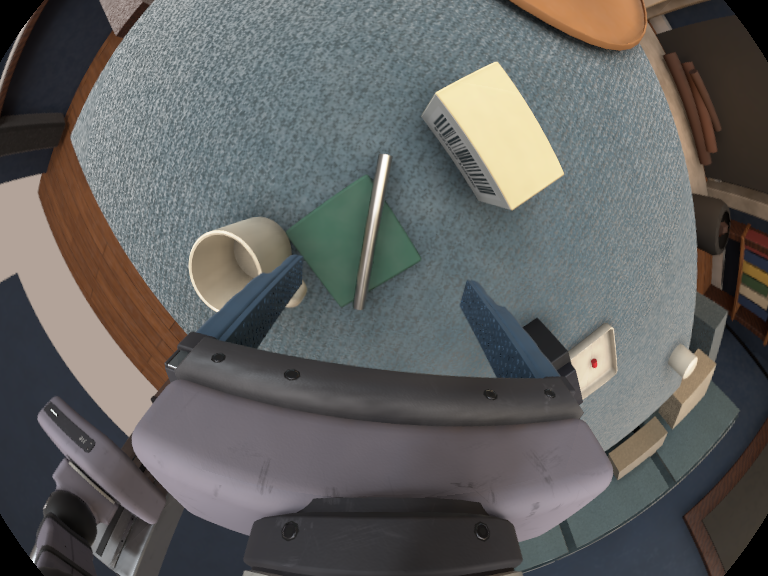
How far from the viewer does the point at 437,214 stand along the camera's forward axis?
30.0cm

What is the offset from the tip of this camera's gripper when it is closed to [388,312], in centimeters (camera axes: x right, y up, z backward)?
(0.6, -3.7, -14.1)

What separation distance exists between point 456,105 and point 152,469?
0.855 ft

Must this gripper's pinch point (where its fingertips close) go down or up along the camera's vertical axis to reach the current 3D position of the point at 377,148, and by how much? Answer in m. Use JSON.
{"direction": "up", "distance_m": 0.150}

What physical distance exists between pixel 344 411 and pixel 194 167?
0.371 m

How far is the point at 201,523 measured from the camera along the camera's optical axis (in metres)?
2.092

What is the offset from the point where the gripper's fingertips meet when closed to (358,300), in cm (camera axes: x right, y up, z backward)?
(-3.0, -2.0, -10.8)

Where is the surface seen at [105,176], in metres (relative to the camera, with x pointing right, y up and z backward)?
(-0.484, 0.194, -0.254)

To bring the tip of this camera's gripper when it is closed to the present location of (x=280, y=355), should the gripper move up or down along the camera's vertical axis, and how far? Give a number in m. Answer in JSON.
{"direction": "down", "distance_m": 0.026}

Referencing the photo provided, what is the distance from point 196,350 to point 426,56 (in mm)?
341

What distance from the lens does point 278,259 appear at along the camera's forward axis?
26.9 cm

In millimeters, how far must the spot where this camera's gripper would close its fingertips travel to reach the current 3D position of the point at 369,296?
135

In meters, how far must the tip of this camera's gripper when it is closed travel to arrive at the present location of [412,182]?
0.141

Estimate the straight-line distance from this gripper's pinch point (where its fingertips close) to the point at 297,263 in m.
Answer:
0.067

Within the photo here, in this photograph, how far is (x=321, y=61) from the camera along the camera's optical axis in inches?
8.88

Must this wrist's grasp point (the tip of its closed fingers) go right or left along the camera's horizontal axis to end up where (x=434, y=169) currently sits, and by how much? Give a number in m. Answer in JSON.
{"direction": "right", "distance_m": 0.057}

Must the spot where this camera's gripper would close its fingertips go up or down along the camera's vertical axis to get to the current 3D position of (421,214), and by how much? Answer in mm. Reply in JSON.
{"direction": "up", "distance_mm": 80}

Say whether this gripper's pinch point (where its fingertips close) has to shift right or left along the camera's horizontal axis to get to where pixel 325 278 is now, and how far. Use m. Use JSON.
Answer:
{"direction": "left", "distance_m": 0.071}

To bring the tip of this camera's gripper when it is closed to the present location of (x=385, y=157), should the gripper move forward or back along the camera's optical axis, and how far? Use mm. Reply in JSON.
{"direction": "forward", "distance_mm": 45}

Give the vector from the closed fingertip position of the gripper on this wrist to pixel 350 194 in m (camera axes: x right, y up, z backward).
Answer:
(-0.037, 0.098, -0.075)
